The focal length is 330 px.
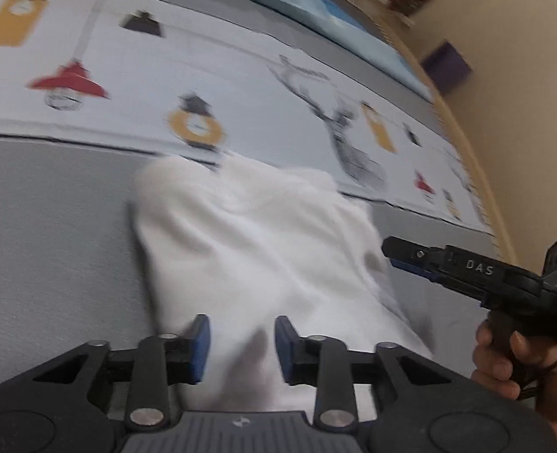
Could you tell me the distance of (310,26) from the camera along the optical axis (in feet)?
2.08

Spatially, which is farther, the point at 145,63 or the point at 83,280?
the point at 145,63

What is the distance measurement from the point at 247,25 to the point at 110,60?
29.1 cm

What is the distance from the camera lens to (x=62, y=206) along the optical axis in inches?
7.08

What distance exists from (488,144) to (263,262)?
1.44 metres

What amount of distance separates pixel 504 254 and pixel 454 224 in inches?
14.29

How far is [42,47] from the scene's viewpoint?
0.715 ft

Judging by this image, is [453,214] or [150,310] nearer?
[150,310]

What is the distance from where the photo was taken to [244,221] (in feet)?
0.63

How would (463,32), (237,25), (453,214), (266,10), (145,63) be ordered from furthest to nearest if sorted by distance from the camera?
(463,32) > (453,214) > (266,10) > (237,25) > (145,63)

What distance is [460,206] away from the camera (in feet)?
2.30

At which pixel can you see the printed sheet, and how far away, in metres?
[165,83], 0.293 metres

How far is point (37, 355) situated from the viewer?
13.3 cm

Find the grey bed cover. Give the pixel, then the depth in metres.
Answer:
(13, 236), 0.151 metres

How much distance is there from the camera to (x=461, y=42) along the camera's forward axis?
123.3 cm

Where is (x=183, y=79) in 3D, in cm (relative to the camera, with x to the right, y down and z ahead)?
(-9.7, -16.0, 31.3)

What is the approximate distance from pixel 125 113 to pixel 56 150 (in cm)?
7.5

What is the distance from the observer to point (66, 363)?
7.0 centimetres

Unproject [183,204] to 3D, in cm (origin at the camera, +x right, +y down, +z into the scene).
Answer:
(-5.4, -1.3, 17.9)
